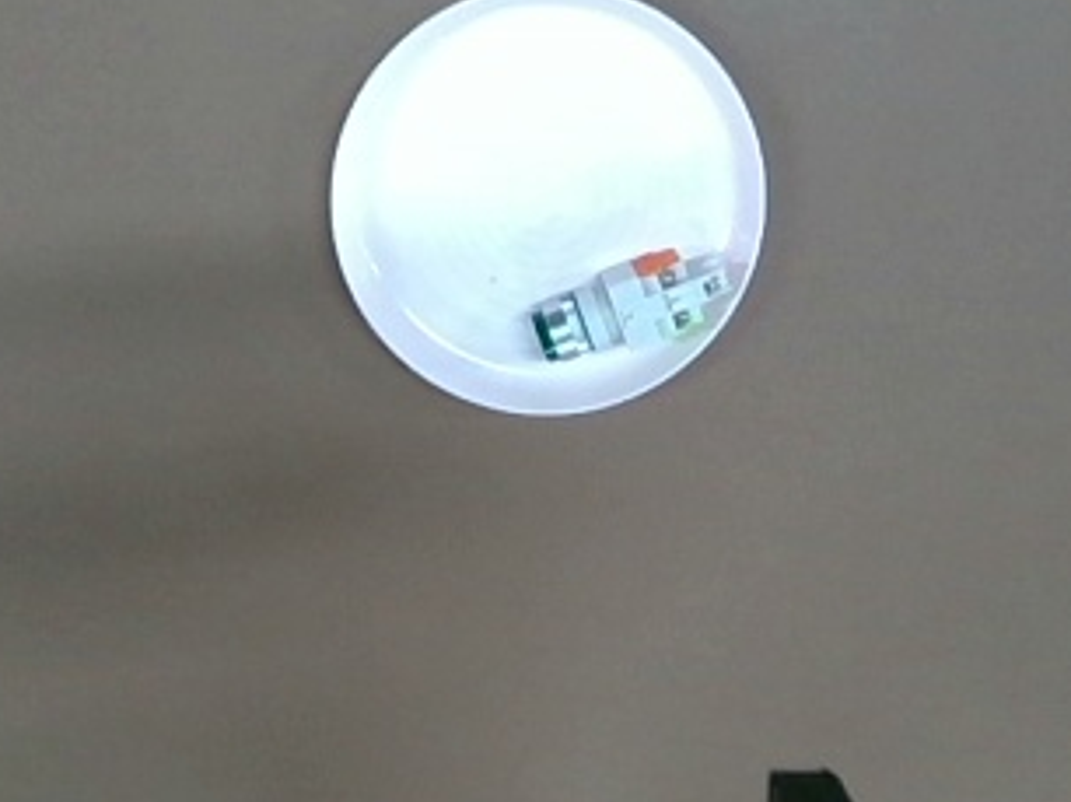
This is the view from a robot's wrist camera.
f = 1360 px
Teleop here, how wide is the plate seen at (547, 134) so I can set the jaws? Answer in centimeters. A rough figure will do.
Approx. 19 centimeters.
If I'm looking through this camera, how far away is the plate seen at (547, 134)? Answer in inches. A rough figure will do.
Approx. 23 inches.
